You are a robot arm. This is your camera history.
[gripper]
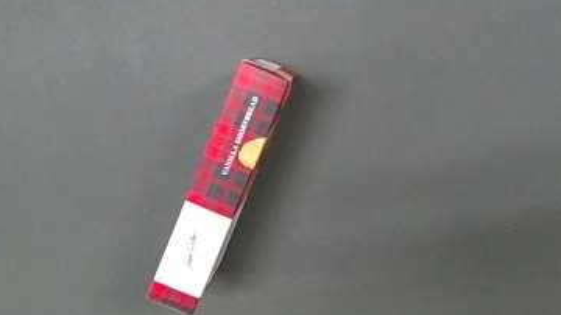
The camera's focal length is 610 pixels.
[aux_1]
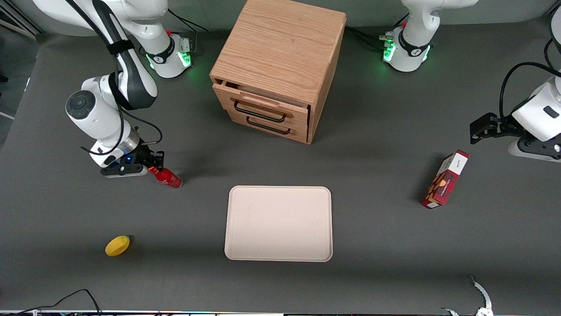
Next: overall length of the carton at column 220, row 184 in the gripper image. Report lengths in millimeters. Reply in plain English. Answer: close to 218mm
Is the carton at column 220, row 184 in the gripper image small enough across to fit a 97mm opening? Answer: Yes.
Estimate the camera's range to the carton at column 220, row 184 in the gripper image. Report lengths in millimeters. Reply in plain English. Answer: 477mm.
